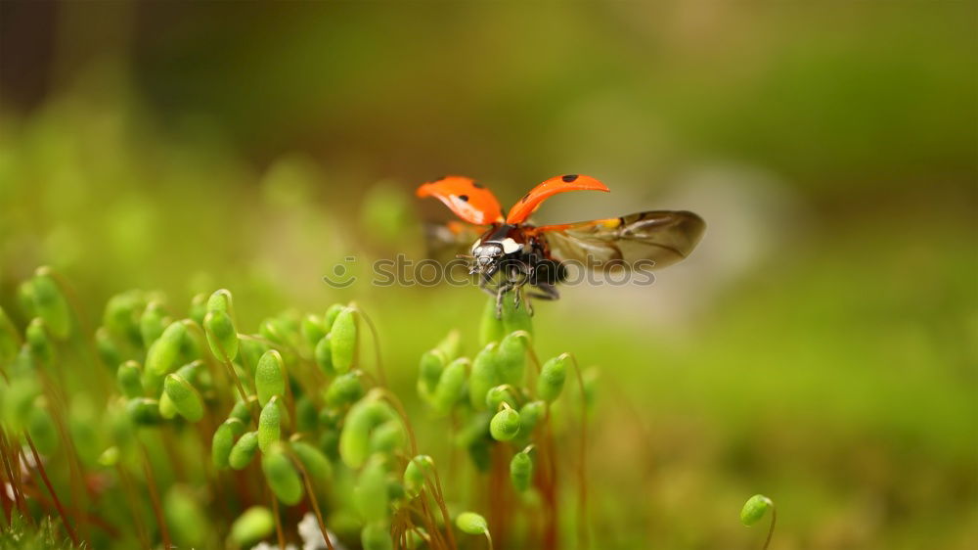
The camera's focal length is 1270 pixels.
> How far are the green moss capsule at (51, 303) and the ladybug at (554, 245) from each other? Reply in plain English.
From the green moss capsule at (51, 303) to the ladybug at (554, 245) it is 2.7cm.
